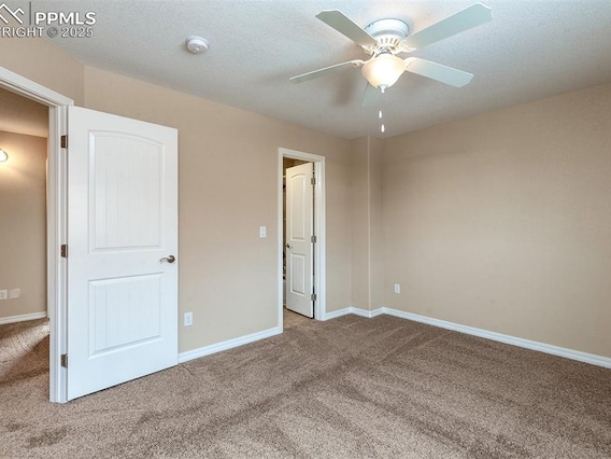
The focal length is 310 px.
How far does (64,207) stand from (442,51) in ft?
9.23

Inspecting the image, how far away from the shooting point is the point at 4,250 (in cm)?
382

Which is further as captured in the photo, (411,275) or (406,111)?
(411,275)

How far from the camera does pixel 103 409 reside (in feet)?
6.68

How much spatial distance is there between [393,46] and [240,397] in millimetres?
2507

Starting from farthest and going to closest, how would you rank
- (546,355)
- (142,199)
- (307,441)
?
(546,355) > (142,199) > (307,441)

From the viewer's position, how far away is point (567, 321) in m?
2.88

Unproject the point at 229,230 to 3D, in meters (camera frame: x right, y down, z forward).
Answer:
(-0.76, 0.01, 3.13)

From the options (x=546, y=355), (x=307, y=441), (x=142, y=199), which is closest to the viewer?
(x=307, y=441)

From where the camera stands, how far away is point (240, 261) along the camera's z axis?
323 cm

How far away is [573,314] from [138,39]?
4.13 m

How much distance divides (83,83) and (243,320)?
96.7 inches

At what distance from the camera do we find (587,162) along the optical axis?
9.03 ft

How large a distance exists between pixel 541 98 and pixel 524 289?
1.84 meters

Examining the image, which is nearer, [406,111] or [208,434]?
[208,434]

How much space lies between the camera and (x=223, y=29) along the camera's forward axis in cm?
192

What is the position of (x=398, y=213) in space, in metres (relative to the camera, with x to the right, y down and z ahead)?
(1.24, -0.21, 4.16)

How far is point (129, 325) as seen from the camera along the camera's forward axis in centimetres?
241

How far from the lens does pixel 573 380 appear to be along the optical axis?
244 cm

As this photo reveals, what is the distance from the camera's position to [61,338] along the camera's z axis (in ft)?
7.04

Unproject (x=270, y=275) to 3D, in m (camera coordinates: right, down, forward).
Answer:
(-0.39, 0.51, 3.50)

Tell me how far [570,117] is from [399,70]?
7.02ft

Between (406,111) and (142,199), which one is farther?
(406,111)
